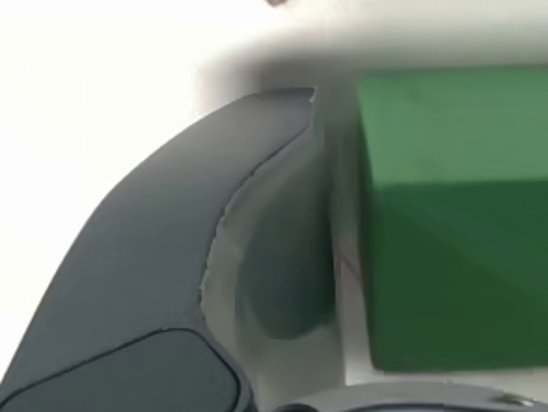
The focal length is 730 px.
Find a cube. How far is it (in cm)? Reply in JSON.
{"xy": [491, 215], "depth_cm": 11.1}
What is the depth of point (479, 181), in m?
0.109
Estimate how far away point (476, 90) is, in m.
0.131
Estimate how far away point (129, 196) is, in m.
0.094
